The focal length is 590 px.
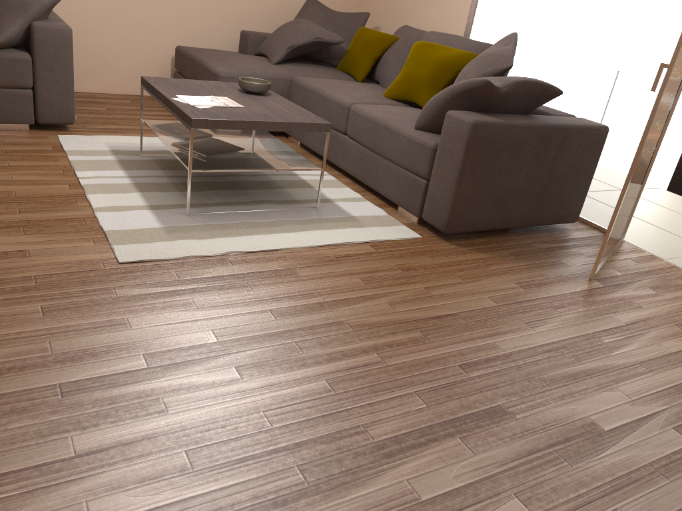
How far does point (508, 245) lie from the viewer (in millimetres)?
3741

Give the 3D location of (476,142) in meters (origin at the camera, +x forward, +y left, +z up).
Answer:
(3.37, -0.77, 0.65)

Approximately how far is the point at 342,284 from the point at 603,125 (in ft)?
7.38

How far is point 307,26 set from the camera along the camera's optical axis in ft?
17.8

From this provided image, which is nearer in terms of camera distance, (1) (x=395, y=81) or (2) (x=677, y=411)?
(2) (x=677, y=411)

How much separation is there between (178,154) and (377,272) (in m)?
1.40

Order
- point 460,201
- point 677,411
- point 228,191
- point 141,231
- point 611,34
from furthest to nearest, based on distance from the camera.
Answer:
point 611,34 → point 228,191 → point 460,201 → point 141,231 → point 677,411

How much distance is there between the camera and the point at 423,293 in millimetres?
2939

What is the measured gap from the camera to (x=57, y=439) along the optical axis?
5.62ft

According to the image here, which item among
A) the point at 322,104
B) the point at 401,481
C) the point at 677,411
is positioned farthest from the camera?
the point at 322,104

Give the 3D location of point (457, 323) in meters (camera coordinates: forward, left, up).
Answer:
(2.72, -0.54, -0.31)

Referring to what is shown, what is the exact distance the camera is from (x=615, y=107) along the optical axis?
4.16m

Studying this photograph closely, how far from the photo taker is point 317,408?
2.02m

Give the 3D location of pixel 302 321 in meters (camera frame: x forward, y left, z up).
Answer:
(2.52, 0.16, -0.28)

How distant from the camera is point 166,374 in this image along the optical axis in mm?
2052

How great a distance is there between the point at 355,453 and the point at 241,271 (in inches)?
48.9

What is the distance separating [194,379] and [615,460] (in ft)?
4.84

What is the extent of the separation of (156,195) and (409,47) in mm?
2820

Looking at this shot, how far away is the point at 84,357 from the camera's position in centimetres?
207

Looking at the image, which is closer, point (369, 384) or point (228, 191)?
point (369, 384)

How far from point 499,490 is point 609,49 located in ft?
11.5

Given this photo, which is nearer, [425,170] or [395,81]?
[425,170]

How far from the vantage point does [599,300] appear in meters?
3.20
